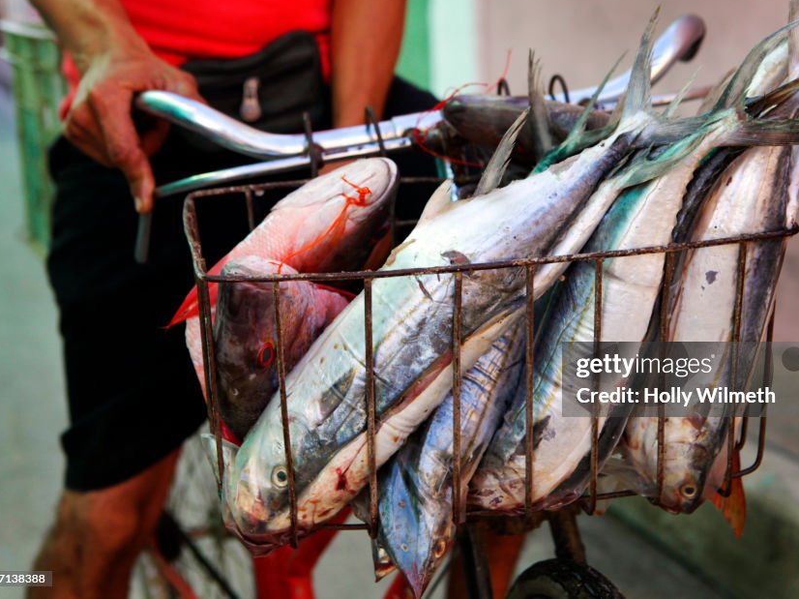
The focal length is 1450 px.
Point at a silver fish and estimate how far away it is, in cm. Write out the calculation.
Location: (422, 328)
Endpoints: (235, 519), (652, 27)
Span in the image = √((652 − 235)² + (519 − 27)²) = 645 px
Real span ≈ 42.4 cm
Depth = focal length × real span ÷ span in the image = 1450 × 42.4 ÷ 645 = 95.3 cm
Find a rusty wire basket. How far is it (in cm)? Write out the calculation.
Location: (456, 346)
Endpoints: (203, 316), (767, 371)
Span in the image = √((767 − 203)² + (371 − 316)²) = 567 px
Real span ≈ 37.8 cm
Depth = focal length × real span ÷ span in the image = 1450 × 37.8 ÷ 567 = 96.7 cm
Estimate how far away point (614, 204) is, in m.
0.966
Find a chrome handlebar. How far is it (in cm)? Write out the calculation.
Location: (353, 137)
Endpoints: (156, 193), (695, 54)
Span in the image = √((695 − 156)² + (193 − 54)²) = 557 px
Real span ≈ 45.4 cm
Depth = focal length × real span ÷ span in the image = 1450 × 45.4 ÷ 557 = 118.2 cm
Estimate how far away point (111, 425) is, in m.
1.286
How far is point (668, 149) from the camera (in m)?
0.946
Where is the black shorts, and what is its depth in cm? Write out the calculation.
Location: (139, 300)
Endpoints: (65, 481), (398, 79)
Span in the image = √((398 − 65)² + (481 − 79)²) = 522 px
Real span ≈ 47.1 cm
Depth = focal length × real span ÷ span in the image = 1450 × 47.1 ÷ 522 = 130.8 cm
